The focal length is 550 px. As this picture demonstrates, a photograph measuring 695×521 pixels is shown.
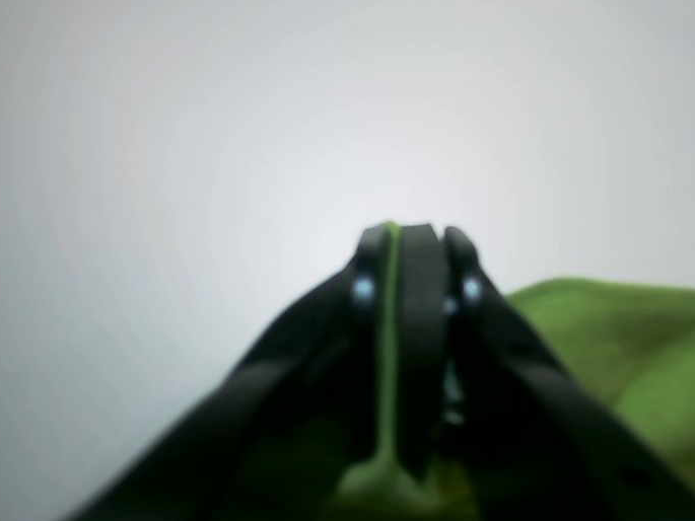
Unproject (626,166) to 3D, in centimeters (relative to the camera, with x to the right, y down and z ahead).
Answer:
(10.3, -3.5, 19.7)

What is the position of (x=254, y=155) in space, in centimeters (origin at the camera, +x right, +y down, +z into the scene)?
(-3.1, -3.6, 19.6)

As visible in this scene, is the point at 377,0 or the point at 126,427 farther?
the point at 377,0

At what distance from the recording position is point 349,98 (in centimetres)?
20.6

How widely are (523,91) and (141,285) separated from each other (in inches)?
6.00

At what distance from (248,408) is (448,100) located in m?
0.164

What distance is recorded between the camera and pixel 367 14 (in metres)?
0.222

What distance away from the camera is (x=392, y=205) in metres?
0.190

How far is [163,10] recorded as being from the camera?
0.219 meters

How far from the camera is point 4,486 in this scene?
0.506 feet

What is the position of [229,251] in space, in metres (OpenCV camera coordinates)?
(-0.037, -0.002, 0.182)

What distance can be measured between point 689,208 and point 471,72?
9.5 cm

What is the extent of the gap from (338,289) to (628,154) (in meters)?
0.152

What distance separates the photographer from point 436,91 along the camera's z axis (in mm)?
208

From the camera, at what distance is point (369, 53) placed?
8.45 inches

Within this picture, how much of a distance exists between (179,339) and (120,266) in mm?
30

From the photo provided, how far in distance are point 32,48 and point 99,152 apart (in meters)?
0.052

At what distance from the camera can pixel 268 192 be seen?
19.0 cm

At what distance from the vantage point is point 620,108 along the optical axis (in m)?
0.208
